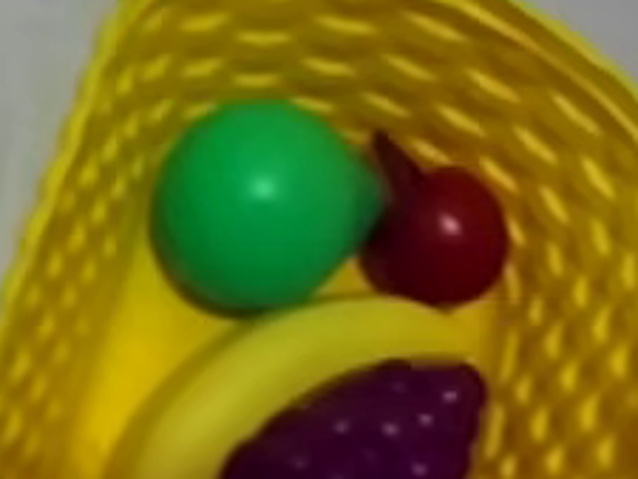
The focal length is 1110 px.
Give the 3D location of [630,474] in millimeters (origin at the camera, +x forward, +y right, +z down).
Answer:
(295, 88, 64)

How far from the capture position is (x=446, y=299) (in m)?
0.36

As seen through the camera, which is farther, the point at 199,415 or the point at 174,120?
the point at 174,120

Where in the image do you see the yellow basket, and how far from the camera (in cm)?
[596,151], 33.9 cm

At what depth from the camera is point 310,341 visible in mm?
328

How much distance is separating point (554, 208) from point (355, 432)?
0.11m

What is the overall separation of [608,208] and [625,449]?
0.259 ft

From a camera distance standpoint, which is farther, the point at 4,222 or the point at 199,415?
the point at 4,222

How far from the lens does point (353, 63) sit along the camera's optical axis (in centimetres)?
35.0

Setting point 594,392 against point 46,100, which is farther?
point 46,100

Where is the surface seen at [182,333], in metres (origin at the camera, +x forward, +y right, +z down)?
(0.353, -0.044, 0.030)

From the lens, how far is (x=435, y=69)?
344 millimetres

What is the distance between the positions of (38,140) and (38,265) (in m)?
0.12

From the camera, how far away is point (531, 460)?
0.34 meters

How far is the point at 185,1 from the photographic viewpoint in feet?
1.00

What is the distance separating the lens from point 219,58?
0.34 metres

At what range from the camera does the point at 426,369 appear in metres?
0.34

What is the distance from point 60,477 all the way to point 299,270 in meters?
0.10

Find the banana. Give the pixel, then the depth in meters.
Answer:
(202, 403), 0.316 meters
